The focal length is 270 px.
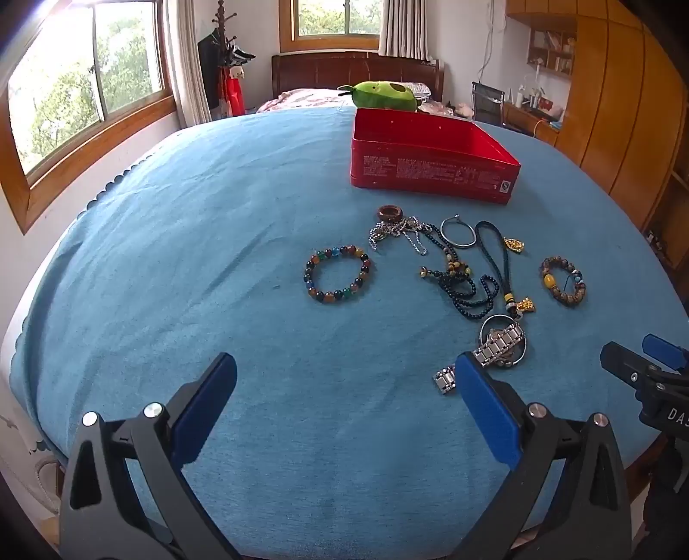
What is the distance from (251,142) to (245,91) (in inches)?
99.87

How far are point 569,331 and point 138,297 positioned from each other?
17.49 inches

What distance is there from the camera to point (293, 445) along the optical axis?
0.476 feet

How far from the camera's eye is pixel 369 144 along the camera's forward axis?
11.47 inches

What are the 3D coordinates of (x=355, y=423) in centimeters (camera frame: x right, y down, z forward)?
(0.7, 9.2, 15.6)

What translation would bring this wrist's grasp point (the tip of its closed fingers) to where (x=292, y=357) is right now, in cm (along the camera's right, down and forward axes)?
(-3.8, 2.0, 5.5)

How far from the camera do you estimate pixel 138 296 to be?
8.50 inches

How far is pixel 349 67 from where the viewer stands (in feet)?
6.662

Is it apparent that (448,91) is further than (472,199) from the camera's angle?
Yes

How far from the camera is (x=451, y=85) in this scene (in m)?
2.132

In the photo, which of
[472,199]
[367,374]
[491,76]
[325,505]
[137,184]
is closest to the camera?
[325,505]

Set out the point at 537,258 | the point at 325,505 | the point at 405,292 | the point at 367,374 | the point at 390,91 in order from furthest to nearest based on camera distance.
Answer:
the point at 390,91
the point at 537,258
the point at 405,292
the point at 367,374
the point at 325,505

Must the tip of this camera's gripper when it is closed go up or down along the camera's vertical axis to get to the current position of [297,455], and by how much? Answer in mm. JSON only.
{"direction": "down", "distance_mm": 75}

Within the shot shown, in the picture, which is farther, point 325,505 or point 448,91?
point 448,91

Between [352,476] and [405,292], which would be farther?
[405,292]

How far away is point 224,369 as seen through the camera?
3.62 inches

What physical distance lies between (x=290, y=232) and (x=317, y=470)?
22.5 centimetres

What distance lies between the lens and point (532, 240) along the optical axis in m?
0.280

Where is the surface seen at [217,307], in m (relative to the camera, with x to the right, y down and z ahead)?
(-0.112, 0.022, 0.212)

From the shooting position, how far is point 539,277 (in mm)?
239

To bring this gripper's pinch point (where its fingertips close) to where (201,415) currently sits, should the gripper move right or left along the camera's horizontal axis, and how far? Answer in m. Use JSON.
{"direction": "left", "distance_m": 0.048}

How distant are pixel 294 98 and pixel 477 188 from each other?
2.349 metres

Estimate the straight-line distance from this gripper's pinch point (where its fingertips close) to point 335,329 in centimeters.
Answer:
7.2

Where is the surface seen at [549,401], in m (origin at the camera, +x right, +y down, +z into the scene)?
(0.168, 0.098, 0.153)

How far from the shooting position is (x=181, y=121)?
143.2 cm

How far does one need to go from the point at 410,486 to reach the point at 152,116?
2.094 meters

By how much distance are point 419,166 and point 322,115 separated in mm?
461
